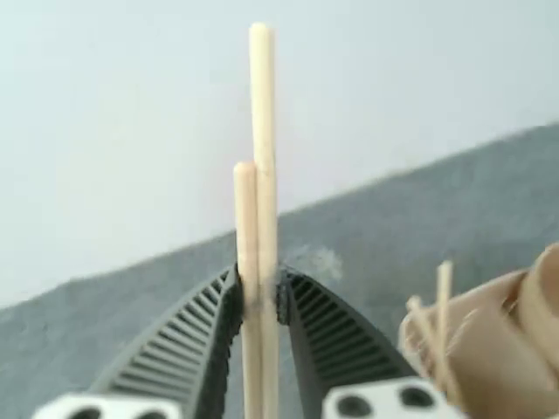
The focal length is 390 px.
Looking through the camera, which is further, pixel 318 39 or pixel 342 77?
pixel 342 77

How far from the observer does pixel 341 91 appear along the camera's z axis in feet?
1.328

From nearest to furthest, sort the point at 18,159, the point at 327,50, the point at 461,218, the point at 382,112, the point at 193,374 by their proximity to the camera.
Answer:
1. the point at 193,374
2. the point at 18,159
3. the point at 327,50
4. the point at 382,112
5. the point at 461,218

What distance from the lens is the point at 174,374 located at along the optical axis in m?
0.082

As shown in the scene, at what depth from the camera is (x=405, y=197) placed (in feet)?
1.659

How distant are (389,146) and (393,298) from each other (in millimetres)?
186

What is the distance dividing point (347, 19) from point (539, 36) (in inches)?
10.18

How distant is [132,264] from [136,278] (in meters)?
0.018

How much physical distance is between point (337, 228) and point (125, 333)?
0.265m

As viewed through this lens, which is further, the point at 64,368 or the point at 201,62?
the point at 64,368

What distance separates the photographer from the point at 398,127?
0.470m

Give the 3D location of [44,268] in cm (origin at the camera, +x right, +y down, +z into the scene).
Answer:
(-24.2, 6.0, 41.1)

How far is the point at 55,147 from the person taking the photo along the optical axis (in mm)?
332

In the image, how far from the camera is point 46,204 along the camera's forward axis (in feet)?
1.188

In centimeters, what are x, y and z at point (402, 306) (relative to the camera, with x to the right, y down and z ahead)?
(12.9, 10.0, 40.8)

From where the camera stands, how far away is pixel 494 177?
515 millimetres

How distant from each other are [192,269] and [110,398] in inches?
15.43

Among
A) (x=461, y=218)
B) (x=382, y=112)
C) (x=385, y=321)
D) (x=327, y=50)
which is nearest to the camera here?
(x=327, y=50)

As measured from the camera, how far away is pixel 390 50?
395 mm

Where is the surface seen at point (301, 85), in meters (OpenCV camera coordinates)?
(0.023, -0.122, 0.383)

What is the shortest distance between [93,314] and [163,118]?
0.233 m

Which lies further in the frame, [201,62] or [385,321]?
[385,321]

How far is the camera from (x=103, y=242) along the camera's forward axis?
0.417m
